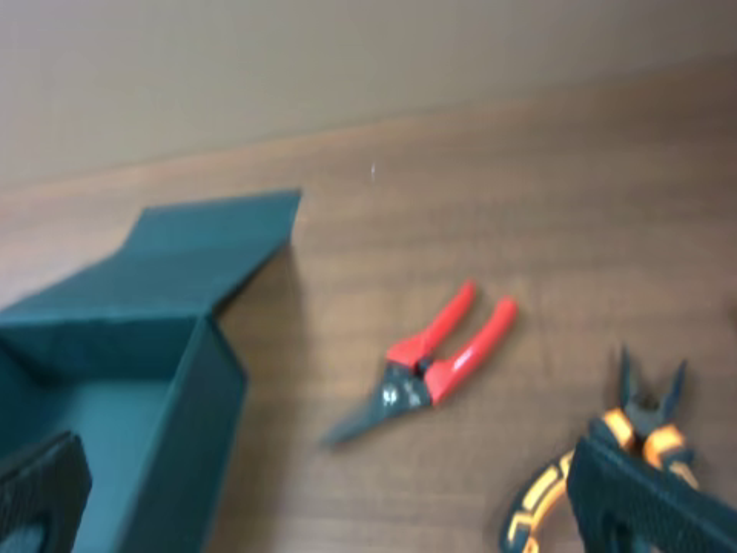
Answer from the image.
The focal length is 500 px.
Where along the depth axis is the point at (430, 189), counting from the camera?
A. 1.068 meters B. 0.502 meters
B. 0.502 meters

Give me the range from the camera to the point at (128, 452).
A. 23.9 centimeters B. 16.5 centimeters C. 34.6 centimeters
C. 34.6 centimeters

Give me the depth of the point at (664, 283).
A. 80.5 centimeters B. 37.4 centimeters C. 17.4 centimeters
B. 37.4 centimeters

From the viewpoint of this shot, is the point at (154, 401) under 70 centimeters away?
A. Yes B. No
A. Yes

